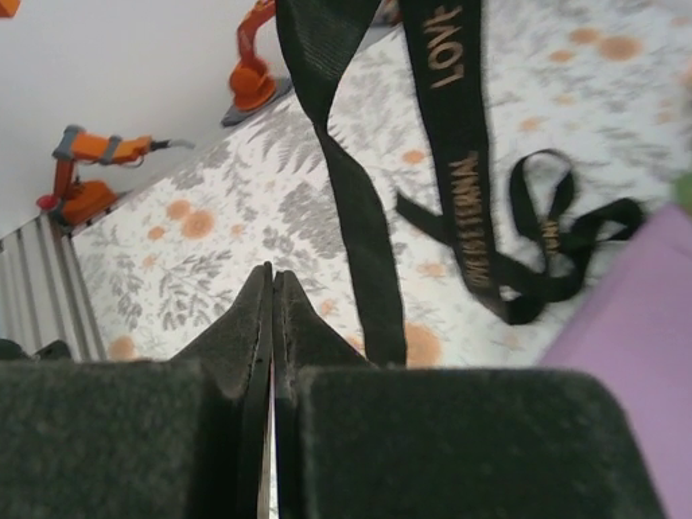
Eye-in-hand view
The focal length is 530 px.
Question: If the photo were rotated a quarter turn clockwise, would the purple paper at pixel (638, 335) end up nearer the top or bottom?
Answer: bottom

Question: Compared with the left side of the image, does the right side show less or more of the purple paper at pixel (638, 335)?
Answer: more

